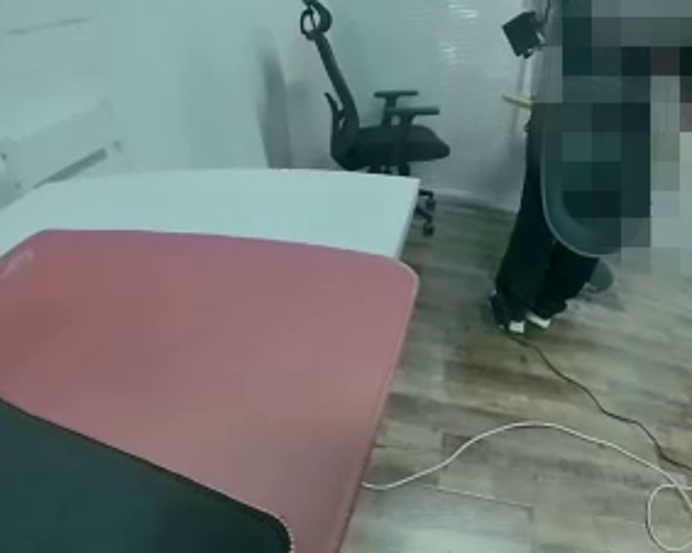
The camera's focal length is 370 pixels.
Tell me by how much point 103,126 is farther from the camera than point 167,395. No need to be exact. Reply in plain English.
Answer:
About 67 cm.
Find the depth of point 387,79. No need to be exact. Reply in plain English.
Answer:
Somewhere near 222 cm.
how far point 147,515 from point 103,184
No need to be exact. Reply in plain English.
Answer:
Just about 50 cm.
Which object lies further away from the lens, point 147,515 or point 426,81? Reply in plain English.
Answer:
point 426,81
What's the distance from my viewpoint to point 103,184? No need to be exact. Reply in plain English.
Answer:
About 46 cm.
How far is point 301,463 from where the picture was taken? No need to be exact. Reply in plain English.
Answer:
It's about 13 cm away.
